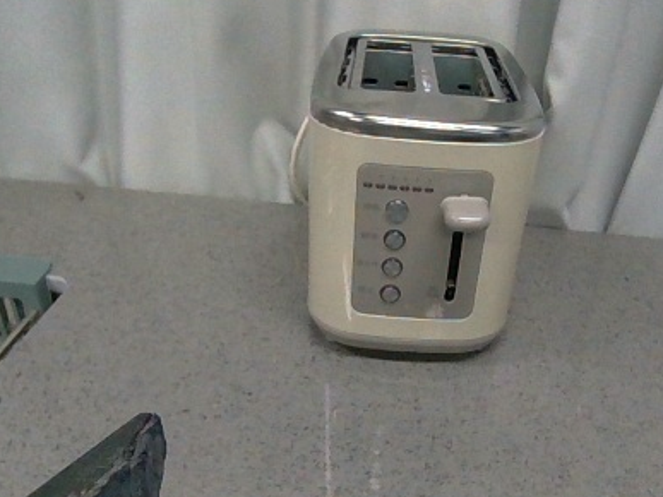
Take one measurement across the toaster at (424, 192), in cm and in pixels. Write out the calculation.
Actual size ≈ 14.6 cm
Edges: (306, 185), (529, 200)
Size in pixels = √((529 - 306)² + (200 - 185)²) = 224 px
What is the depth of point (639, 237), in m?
0.719
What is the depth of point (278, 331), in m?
0.534
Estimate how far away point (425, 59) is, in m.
0.519
